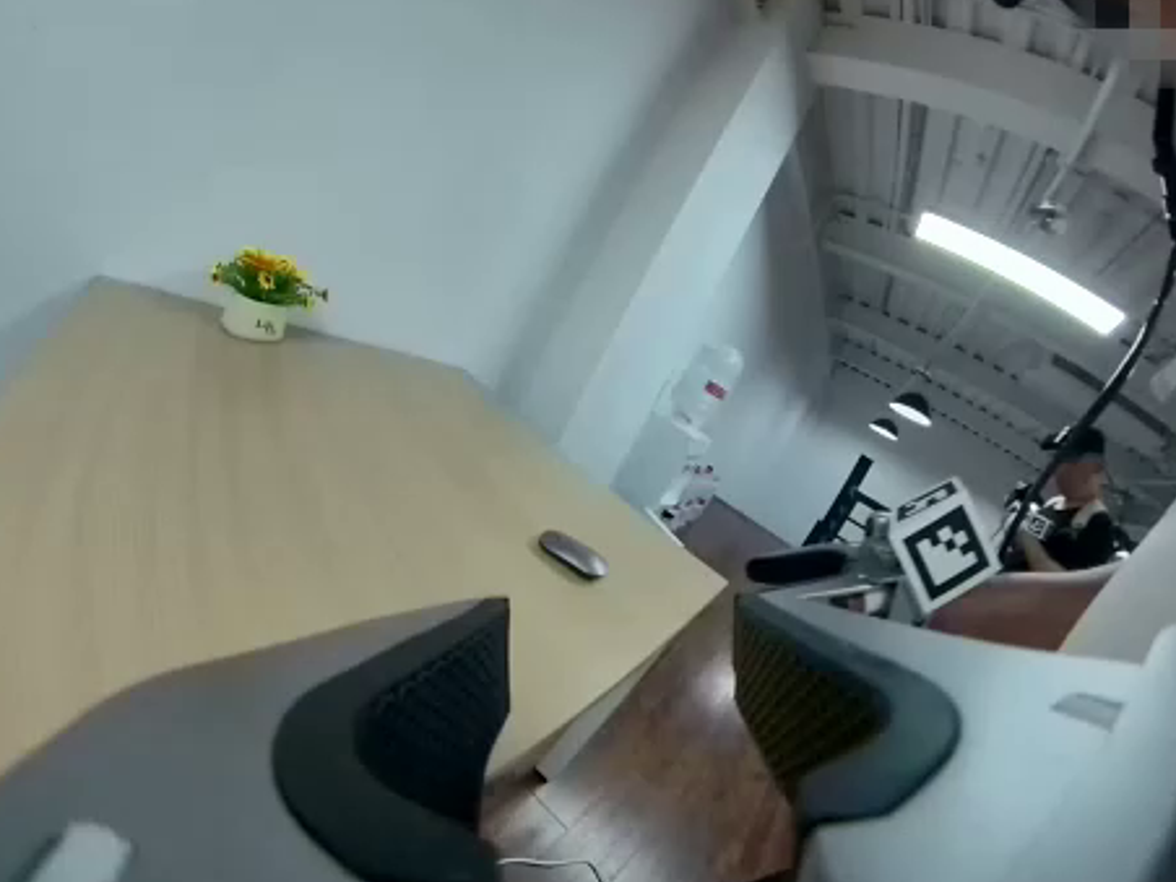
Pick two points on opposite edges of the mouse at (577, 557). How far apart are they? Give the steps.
Actual size ~ 11.1 cm
Opposite edges: (539, 533), (605, 575)
Size in pixels = sqrt((605 - 539)**2 + (575 - 533)**2) = 78 px
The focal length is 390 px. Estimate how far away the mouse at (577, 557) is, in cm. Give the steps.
Depth = focal length * actual size / size in pixels = 390 * 11.1 / 78 = 55.5 cm
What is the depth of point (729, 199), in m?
1.479
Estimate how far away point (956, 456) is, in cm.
371.7
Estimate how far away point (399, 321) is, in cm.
100.1
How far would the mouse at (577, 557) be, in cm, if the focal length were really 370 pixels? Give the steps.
Depth = focal length * actual size / size in pixels = 370 * 11.1 / 78 = 52.7 cm
